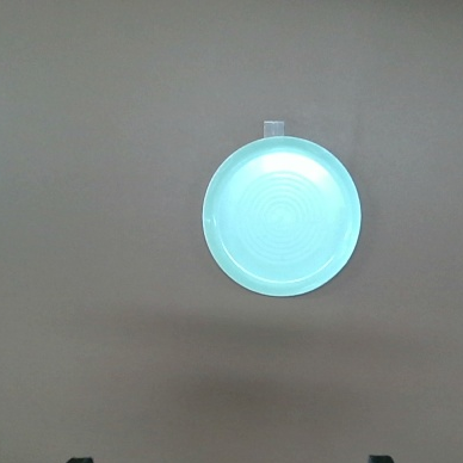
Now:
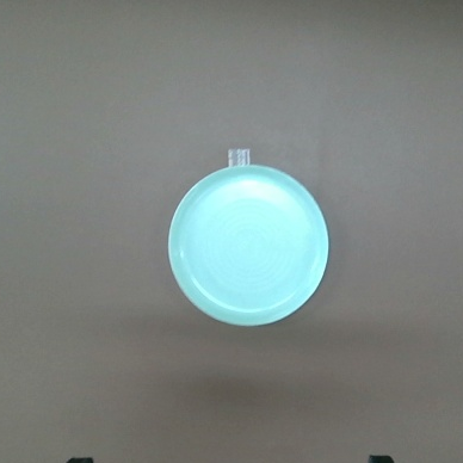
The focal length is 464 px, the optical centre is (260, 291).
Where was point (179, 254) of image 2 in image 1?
[212, 224]
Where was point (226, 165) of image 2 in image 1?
[261, 136]
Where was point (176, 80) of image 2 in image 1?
[214, 50]
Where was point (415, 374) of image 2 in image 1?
[442, 349]
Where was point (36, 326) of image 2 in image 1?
[69, 292]
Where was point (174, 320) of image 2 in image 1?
[205, 289]
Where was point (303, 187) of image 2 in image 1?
[338, 160]
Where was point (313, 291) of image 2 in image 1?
[344, 264]
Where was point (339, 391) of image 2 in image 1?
[365, 365]
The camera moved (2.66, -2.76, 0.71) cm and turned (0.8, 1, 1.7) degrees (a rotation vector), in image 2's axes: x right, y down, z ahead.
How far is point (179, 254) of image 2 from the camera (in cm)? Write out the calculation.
In image 1: (212, 224)
Lens distortion: small
With the camera's turn undone = (212, 224) rotated by (-0.8, -1, -1.7) degrees = (202, 232)
Parallax in x = 202 - 179 = 23 px
Pixels from centre = 202 - 260 = -58 px
Depth = (focal length * move right - pixels from centre * move ahead) / parallax = (464 * 2.66 - (-58) * 0.71) / 23 = (1234.24 - (-41.18)) / 23 = 1275.42 / 23 = 55.5 cm
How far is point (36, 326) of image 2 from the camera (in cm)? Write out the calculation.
In image 1: (69, 292)
Lens distortion: small
With the camera's turn undone = (69, 292) rotated by (-0.8, -1, -1.7) degrees = (60, 304)
Parallax in x = 60 - 36 = 24 px
Pixels from centre = 60 - 260 = -200 px
Depth = (focal length * move right - pixels from centre * move ahead) / parallax = (464 * 2.66 - (-200) * 0.71) / 24 = (1234.24 - (-142)) / 24 = 1376.24 / 24 = 57.3 cm
